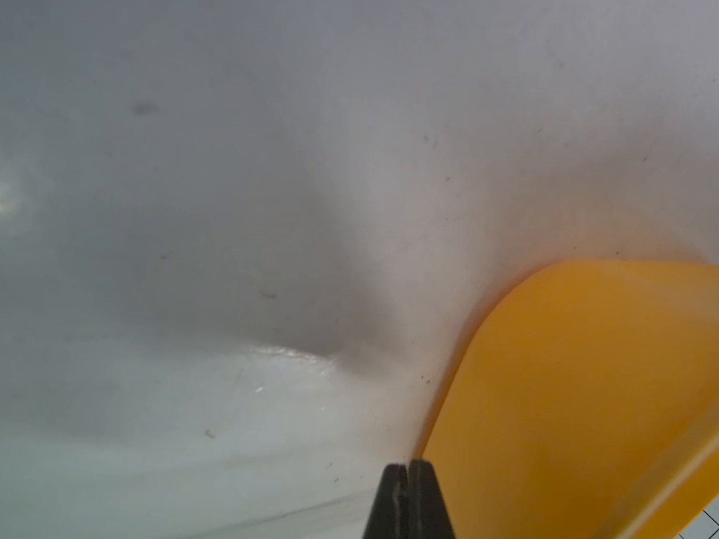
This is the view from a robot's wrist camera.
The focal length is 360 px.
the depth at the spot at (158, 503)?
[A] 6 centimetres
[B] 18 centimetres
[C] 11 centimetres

[C]

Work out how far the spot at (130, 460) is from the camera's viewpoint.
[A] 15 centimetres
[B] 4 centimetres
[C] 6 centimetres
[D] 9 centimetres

[D]

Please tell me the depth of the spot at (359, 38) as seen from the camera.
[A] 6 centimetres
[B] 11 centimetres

[A]

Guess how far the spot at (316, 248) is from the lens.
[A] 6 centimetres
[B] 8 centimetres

[B]

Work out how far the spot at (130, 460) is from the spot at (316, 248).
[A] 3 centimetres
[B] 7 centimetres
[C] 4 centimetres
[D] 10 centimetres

[B]

